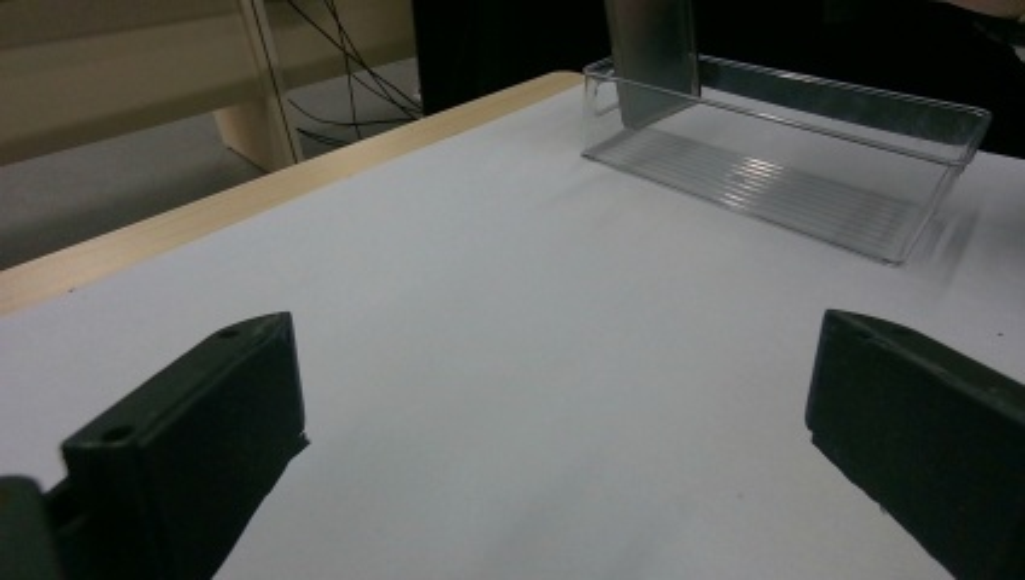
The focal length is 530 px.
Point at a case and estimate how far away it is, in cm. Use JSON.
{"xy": [653, 56], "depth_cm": 43.0}
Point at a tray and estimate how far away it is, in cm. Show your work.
Location: (786, 182)
Endpoints: (586, 118), (949, 188)
Apparent span = √((949 − 586)² + (188 − 118)²) = 370 px
Physical span ≈ 25.2 cm
Depth = focal length × physical span / apparent span = 530 × 25.2 / 370 = 36.1 cm
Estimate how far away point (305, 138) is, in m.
1.981
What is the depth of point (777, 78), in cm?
39.5
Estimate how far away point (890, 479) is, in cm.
8.1
